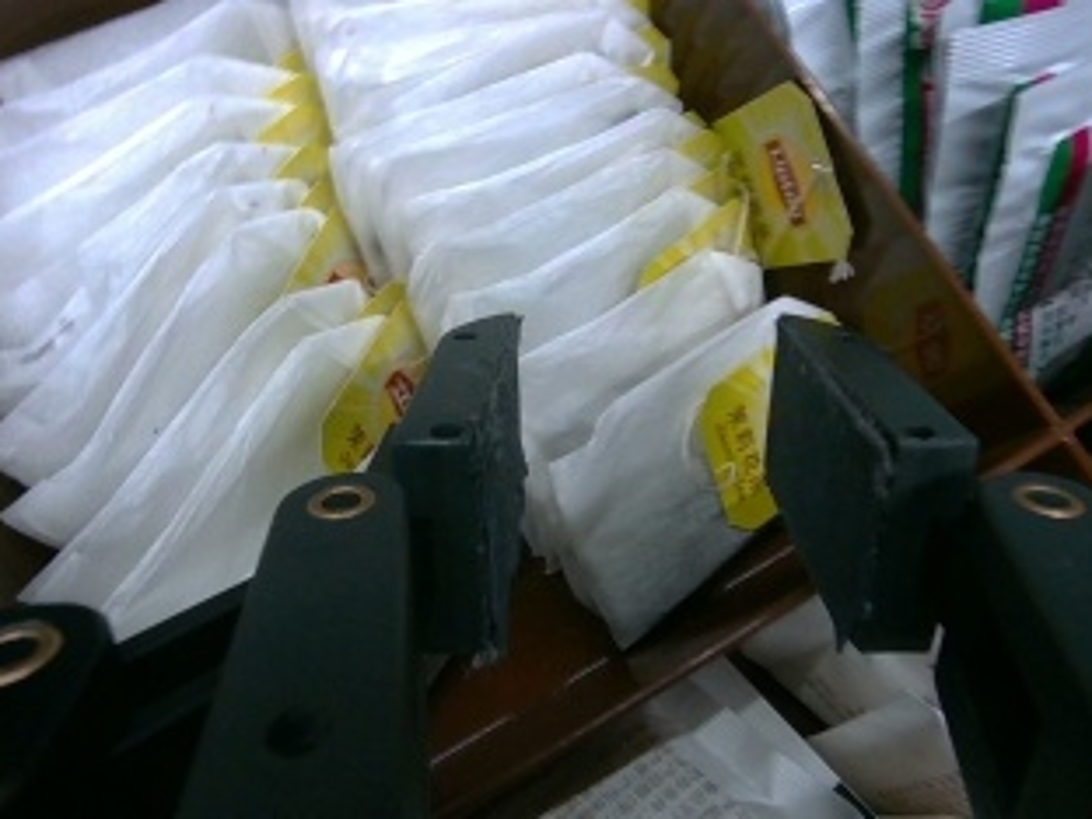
Need the small yellow-tagged packet located at (771, 131)'s length. [m] Number only.
0.028
How far back from the lens is the small yellow-tagged packet located at (771, 131) (m)? Number only.
0.123
